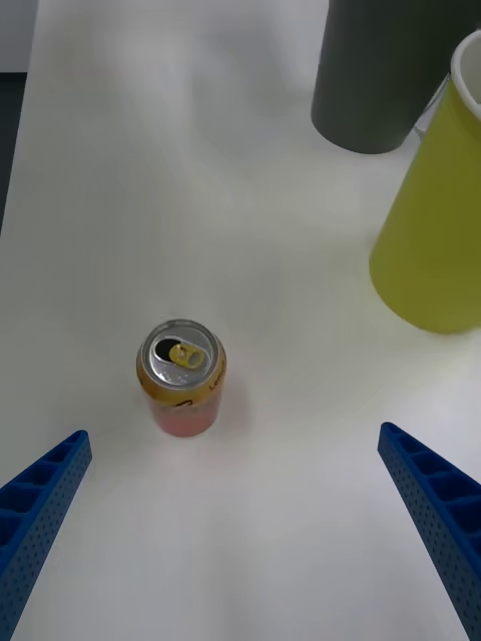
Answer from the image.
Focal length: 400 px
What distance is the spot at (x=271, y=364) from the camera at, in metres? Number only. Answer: 0.417
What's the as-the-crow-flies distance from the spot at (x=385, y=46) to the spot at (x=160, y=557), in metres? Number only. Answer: 0.596
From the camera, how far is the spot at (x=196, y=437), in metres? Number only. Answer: 0.369
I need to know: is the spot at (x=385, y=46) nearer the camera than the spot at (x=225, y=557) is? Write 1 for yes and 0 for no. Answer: 0
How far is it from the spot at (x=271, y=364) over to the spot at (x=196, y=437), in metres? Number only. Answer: 0.108
